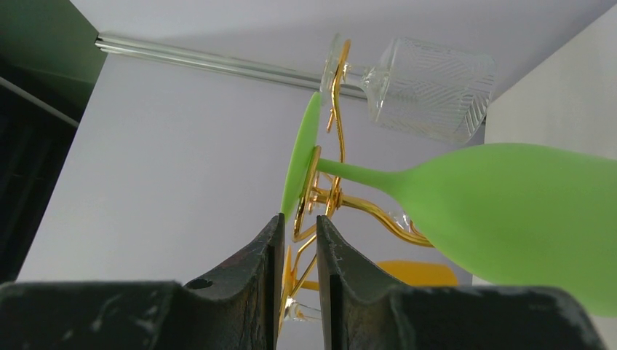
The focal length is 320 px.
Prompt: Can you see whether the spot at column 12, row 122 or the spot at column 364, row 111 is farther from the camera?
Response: the spot at column 12, row 122

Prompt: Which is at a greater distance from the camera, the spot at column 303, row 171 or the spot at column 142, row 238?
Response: the spot at column 142, row 238

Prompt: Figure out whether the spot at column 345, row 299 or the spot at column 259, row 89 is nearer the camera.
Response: the spot at column 345, row 299

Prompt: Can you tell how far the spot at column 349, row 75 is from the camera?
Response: 24.4 centimeters

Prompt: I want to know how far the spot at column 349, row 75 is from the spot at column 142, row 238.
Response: 62.4 centimeters

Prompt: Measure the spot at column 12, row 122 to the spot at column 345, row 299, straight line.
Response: 250.9 centimeters

